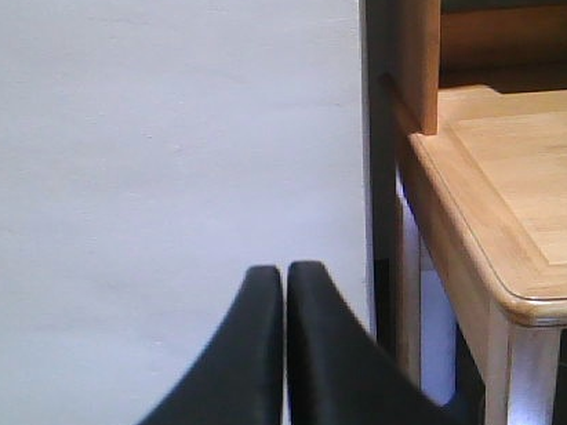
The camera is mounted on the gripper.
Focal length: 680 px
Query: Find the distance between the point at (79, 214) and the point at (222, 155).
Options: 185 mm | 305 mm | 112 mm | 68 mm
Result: 185 mm
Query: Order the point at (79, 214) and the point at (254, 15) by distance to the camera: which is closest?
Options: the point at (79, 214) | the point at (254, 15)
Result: the point at (254, 15)
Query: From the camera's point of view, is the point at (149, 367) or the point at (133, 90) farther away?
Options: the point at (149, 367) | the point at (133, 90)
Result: the point at (149, 367)
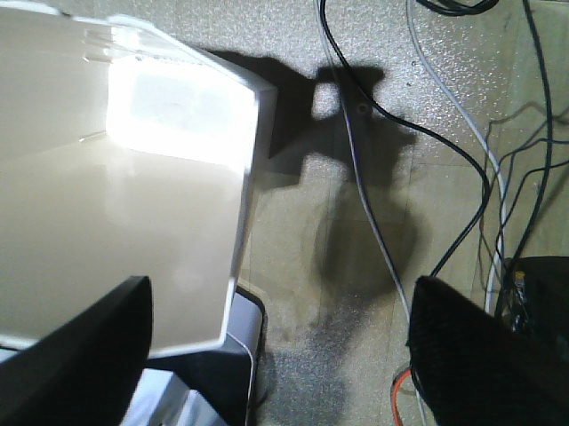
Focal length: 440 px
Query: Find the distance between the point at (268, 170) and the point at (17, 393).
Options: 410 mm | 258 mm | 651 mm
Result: 651 mm
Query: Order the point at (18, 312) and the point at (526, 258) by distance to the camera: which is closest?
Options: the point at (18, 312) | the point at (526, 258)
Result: the point at (18, 312)
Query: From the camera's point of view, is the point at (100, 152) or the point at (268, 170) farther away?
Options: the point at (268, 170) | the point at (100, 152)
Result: the point at (268, 170)
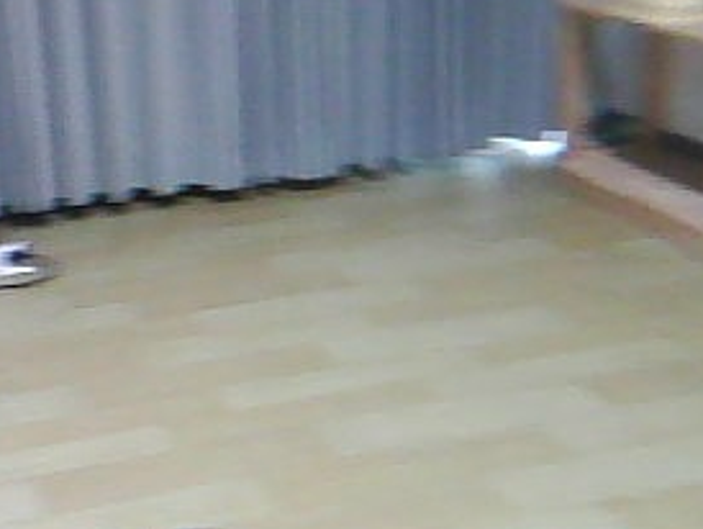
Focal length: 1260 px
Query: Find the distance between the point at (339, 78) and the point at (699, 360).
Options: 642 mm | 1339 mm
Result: 1339 mm
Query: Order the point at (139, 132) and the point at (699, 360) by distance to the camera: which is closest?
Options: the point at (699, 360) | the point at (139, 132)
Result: the point at (699, 360)
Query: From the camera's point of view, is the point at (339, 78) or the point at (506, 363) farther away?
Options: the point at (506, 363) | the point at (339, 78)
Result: the point at (339, 78)
